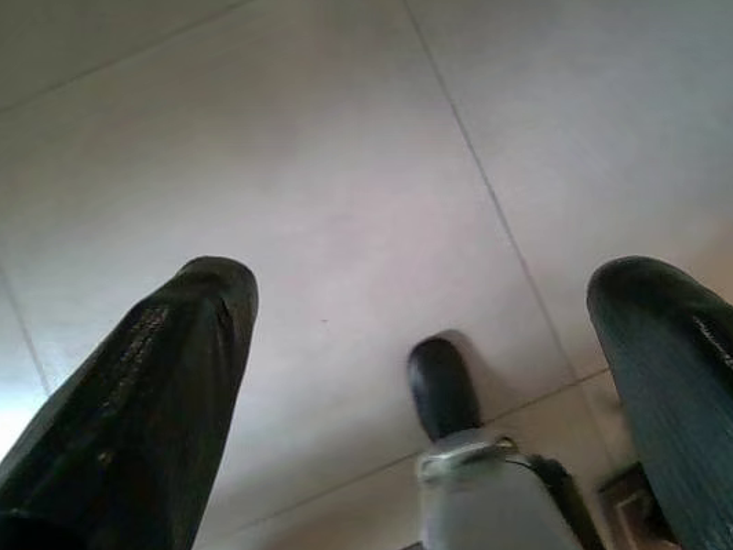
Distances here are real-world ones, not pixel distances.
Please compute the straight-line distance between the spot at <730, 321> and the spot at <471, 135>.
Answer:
They're about 621 mm apart.
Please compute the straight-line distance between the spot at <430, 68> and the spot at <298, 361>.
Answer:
They're about 385 mm apart.
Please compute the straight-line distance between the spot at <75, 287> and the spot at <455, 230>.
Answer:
They're about 462 mm apart.
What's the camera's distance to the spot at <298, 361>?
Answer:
It's about 675 mm away.
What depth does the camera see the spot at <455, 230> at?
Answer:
663 mm from the camera.
